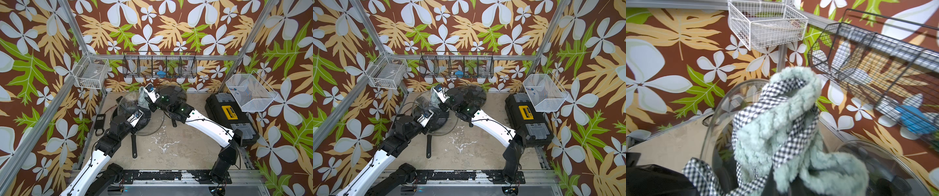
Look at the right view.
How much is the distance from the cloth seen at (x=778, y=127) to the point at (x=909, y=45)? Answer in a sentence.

A straight line from the cloth seen at (x=778, y=127) to the point at (x=909, y=45) would be 0.413 metres long.

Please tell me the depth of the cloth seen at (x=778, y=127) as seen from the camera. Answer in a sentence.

The distance between the camera and the cloth seen at (x=778, y=127) comes out to 0.060 metres.

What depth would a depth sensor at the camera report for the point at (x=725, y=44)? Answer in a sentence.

The estimated depth of the point at (x=725, y=44) from the camera is 0.459 metres.

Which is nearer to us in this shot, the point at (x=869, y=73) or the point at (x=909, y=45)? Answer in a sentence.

Out of the point at (x=869, y=73) and the point at (x=909, y=45), closest to the camera is the point at (x=909, y=45).

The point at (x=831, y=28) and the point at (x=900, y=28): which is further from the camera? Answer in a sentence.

Of the two, the point at (x=831, y=28) and the point at (x=900, y=28), the farther is the point at (x=831, y=28).

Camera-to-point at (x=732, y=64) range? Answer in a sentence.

In this image, the depth of the point at (x=732, y=64) is roughly 0.528 metres.

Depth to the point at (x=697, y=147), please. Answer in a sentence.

Measured from the camera, the point at (x=697, y=147) is 0.426 metres away.

